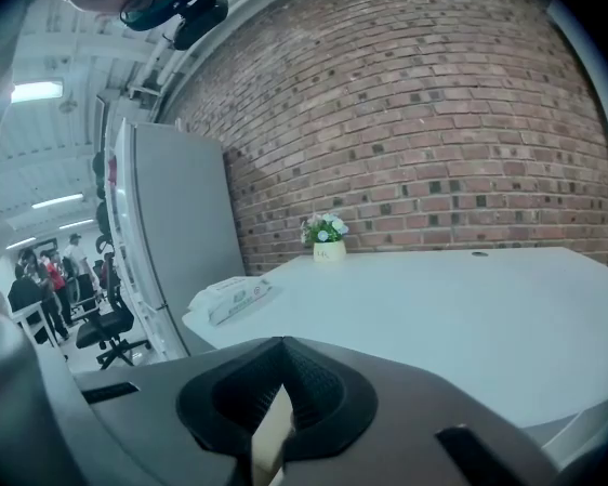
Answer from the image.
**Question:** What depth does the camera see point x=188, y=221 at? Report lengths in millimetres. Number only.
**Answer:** 648

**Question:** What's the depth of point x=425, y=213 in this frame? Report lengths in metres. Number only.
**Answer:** 0.532

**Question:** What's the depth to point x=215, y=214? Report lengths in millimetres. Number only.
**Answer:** 782

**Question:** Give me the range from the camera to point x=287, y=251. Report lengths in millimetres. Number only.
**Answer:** 844

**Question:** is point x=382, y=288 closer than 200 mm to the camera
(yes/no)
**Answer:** no

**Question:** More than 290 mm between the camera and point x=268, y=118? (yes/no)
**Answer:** yes

